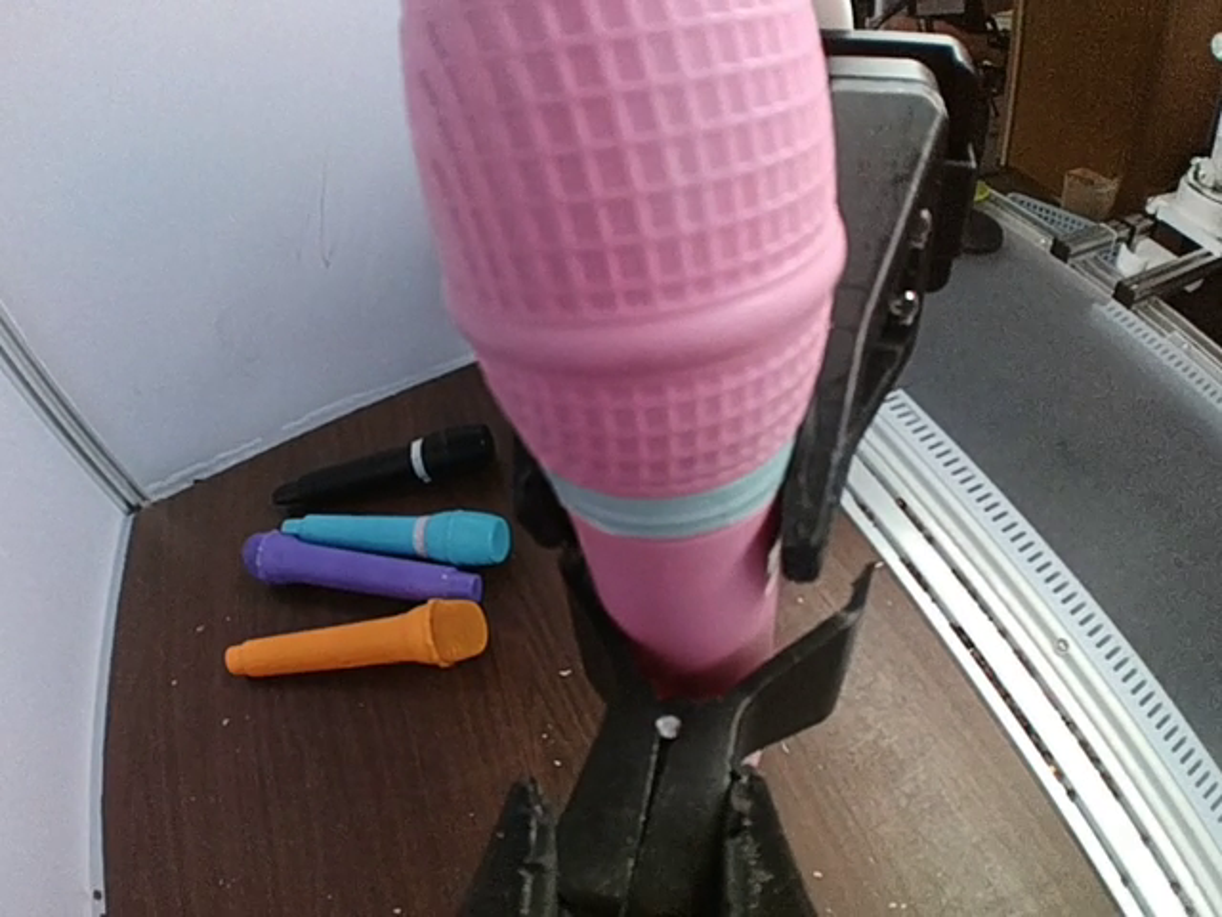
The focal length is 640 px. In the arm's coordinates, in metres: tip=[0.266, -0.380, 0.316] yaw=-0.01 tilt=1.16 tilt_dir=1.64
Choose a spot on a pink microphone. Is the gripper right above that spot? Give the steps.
Pink microphone: at (625, 157)
Where the gripper would land: (723, 909)
Offset right in the image ≈ 0.014 m, after correcting for the viewing angle (in raw pixels, the point is left of the landing spot)
Offset up in the image ≈ 0.025 m
Image right, in the arm's axes = (cos(yaw), sin(yaw)) = (cos(-0.01), sin(-0.01)) = (1.000, -0.010)
Image up, in the arm's axes = (-sin(yaw), cos(yaw)) = (0.010, 1.000)
Move = offset right × image right + offset up × image up = 0.014 × (1.000, -0.010) + 0.025 × (0.010, 1.000) = (0.014, 0.025) m
New position = tip + move = (0.266, -0.380) + (0.014, 0.025) = (0.280, -0.355) m
Length of the move = √(0.014² + 0.025²) = 0.029 m
Lined up (within 0.02 m)? 0.029 ≥ 0.02, so no
